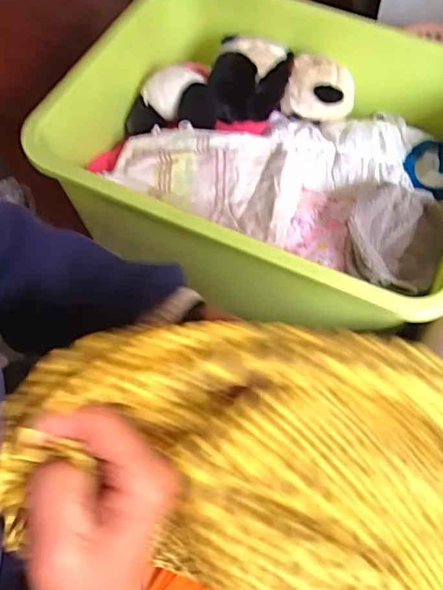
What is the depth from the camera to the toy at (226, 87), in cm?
89.7
